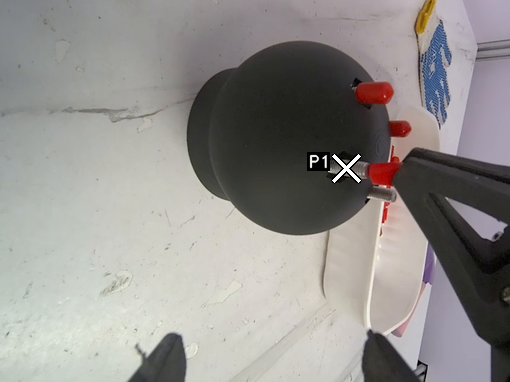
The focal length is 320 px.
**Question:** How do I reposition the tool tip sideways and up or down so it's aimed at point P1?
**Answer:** 34 mm to the right / 17 mm up

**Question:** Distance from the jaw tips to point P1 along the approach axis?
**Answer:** 81 mm

